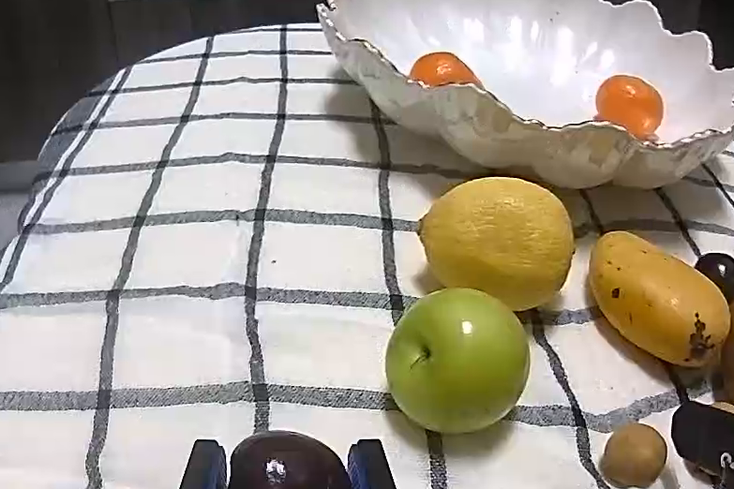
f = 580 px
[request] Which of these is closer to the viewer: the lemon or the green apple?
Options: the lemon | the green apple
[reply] the green apple
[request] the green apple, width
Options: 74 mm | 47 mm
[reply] 47 mm
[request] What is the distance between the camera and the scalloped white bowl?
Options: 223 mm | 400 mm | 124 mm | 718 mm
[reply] 400 mm
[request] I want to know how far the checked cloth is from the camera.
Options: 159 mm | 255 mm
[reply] 255 mm
